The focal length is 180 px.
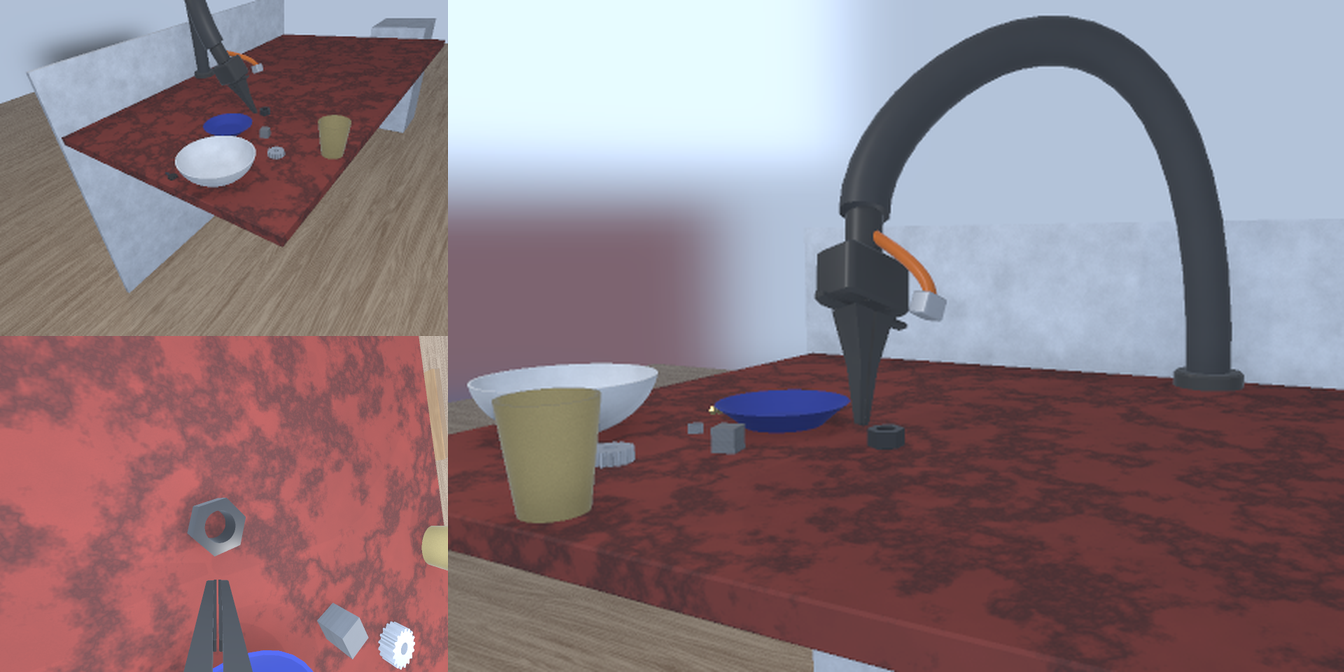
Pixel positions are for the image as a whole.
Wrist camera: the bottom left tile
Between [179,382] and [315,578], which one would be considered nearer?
[179,382]

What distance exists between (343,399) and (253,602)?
203 millimetres

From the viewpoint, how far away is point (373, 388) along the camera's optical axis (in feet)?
0.631

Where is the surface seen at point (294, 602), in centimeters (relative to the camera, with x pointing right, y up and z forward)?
(6.1, -8.5, 15.6)

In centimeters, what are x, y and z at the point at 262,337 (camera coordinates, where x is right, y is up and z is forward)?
(3.0, 13.0, 14.1)

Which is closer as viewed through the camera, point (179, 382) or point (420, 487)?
point (179, 382)

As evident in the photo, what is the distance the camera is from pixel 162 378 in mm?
115

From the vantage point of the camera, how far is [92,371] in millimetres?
101

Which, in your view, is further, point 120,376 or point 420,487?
point 420,487

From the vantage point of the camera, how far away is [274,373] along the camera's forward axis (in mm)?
146

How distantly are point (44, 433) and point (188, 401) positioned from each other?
0.081m

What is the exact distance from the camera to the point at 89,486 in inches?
3.99

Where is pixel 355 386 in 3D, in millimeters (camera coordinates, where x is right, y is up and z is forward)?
(132, 118, 182)

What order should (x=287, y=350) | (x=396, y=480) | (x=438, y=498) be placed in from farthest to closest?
(x=438, y=498)
(x=396, y=480)
(x=287, y=350)

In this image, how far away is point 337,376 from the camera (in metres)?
0.173

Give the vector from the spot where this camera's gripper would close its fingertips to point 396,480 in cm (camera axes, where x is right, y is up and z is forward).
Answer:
(20.4, 7.8, 9.6)

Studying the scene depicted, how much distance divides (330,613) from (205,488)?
161 millimetres

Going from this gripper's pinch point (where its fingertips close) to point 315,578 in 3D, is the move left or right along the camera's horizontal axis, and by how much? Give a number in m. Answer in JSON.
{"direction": "right", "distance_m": 0.087}

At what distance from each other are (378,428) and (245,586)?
21.7cm

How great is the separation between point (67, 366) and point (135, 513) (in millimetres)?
86

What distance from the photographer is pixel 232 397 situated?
13.3 centimetres

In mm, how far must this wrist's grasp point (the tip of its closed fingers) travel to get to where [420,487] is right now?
287

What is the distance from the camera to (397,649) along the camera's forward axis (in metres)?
0.192

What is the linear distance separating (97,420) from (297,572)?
0.593 ft

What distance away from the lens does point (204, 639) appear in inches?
2.91

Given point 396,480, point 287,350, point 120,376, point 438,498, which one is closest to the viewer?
point 120,376
